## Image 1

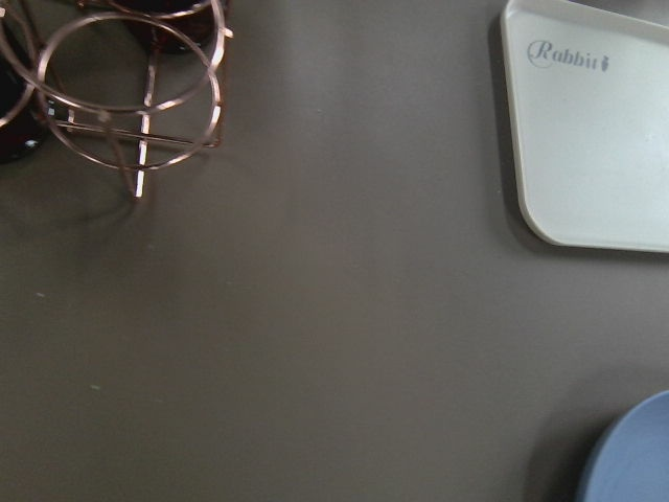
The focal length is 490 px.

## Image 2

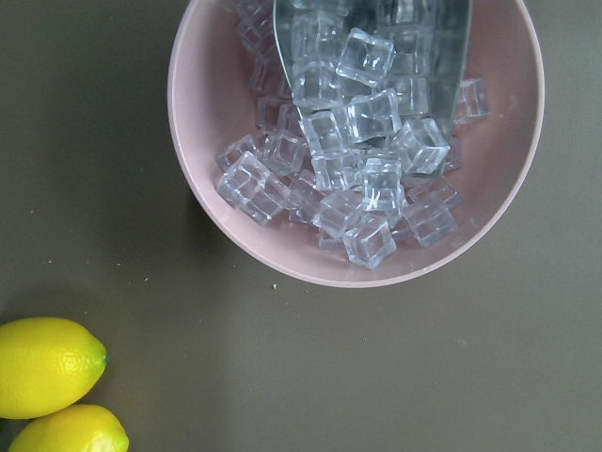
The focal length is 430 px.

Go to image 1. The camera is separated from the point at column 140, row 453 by 0.285 meters.
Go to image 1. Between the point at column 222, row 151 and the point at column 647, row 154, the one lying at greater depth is the point at column 647, row 154.
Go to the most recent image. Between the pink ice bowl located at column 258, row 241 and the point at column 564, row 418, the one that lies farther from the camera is the point at column 564, row 418.
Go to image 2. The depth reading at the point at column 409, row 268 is 0.251 meters.
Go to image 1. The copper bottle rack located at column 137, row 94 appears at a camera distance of 0.329 meters.
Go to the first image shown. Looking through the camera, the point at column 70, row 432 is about 0.279 meters away.
